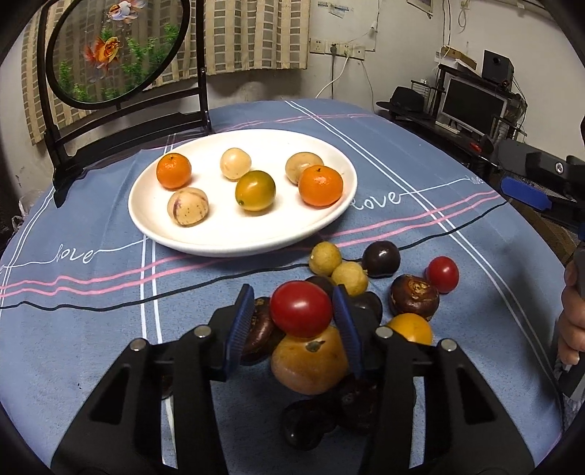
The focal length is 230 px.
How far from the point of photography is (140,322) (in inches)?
5.25

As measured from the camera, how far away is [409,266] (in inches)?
7.12

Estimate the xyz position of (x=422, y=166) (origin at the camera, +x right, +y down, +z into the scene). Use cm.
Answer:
(21.0, -10.5, 30.9)

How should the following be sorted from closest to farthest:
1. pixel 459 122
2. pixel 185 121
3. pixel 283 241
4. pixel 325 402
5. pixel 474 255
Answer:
pixel 325 402 → pixel 283 241 → pixel 474 255 → pixel 185 121 → pixel 459 122

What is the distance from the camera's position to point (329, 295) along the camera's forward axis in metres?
0.126

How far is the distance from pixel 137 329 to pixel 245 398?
96mm

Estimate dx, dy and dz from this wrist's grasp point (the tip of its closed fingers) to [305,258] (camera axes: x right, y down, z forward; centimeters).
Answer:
(1.1, -1.2, 5.8)

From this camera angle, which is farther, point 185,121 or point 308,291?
point 185,121

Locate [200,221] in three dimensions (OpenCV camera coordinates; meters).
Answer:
(-0.090, -0.010, 0.209)

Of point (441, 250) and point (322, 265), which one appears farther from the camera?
point (441, 250)

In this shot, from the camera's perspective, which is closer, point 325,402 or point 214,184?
point 325,402

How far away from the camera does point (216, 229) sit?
0.664 ft

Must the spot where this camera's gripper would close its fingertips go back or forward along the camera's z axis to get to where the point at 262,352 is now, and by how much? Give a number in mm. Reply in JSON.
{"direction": "back", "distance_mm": 19}

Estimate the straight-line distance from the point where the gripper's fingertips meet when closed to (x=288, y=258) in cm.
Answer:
6.0

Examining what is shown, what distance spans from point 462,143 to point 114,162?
1.232 metres

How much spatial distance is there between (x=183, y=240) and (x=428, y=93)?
1520 millimetres

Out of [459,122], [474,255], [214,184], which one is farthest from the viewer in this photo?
[459,122]

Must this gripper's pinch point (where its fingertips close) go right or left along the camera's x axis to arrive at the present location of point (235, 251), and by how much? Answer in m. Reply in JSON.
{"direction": "left", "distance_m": 0.038}

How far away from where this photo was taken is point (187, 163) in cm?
24.4

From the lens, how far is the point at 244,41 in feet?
2.294

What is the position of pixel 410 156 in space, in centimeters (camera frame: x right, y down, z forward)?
(20.1, -12.7, 33.1)

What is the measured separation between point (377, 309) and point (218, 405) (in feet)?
0.395

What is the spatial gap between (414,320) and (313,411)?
0.257 feet

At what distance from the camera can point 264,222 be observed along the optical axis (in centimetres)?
21.2

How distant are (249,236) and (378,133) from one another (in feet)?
1.139

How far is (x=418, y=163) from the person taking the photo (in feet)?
1.031

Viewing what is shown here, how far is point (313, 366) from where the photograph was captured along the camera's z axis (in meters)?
0.100
